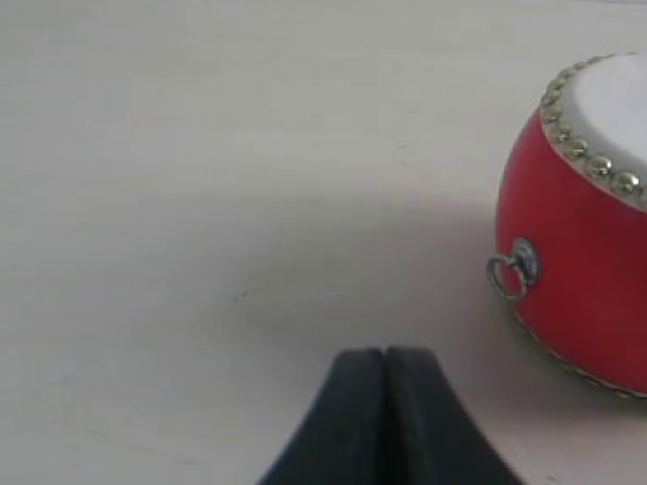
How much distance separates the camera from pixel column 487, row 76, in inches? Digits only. 21.9
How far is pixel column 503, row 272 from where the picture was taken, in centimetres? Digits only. 34.0
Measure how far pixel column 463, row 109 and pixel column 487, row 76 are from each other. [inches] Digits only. 2.0
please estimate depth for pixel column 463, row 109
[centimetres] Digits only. 52.0
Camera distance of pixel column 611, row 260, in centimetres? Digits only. 29.7
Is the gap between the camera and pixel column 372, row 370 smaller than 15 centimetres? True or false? true
